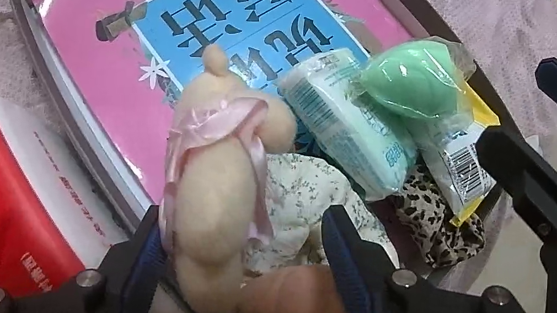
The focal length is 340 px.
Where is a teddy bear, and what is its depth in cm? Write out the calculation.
Location: (224, 128)
Edges: (165, 169), (264, 194)
Size in pixels = √((264 - 165)² + (194 - 169)²) = 102 px
Actual size ≈ 3.4 cm
Distance = focal length · actual size / size in pixels = 340 · 3.4 / 102 = 11.3 cm
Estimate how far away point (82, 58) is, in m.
0.182
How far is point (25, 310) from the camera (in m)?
0.063
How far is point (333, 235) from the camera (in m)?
0.104
